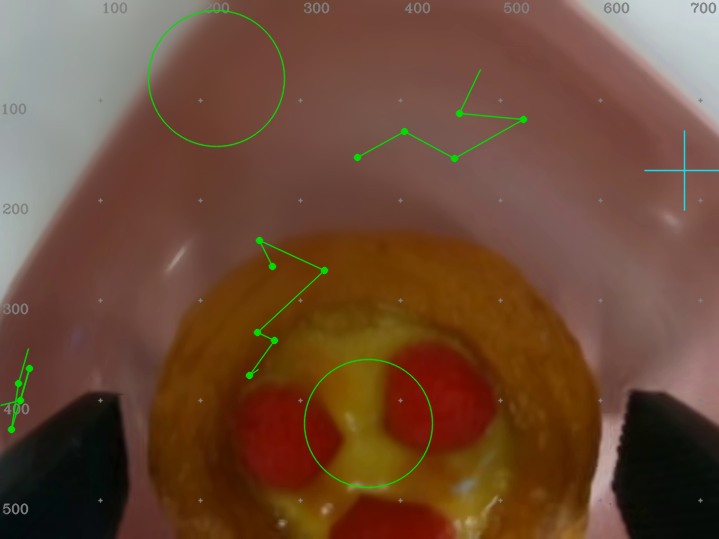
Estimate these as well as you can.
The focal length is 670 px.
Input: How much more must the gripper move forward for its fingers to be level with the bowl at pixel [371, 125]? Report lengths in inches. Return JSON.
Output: {"result_in": 1.5}
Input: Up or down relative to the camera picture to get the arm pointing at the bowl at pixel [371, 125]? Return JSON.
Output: {"result": "up"}
